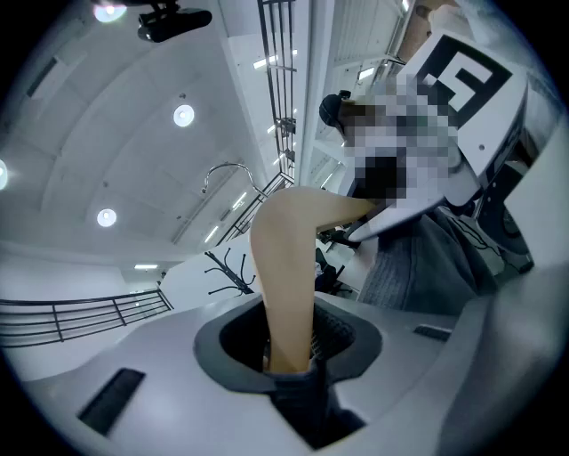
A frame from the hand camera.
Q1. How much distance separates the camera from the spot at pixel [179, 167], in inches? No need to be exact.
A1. The camera is 146 in from the spot at pixel [179, 167].

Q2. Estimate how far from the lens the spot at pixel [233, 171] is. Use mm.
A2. About 5894 mm.

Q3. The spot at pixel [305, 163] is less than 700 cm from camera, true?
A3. Yes

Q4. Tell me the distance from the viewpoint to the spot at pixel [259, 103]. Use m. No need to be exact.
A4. Close to 3.44 m.

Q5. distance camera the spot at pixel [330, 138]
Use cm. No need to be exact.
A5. The spot at pixel [330, 138] sits about 280 cm away.

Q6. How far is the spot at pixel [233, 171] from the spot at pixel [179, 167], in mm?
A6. Around 2567 mm, point to point.

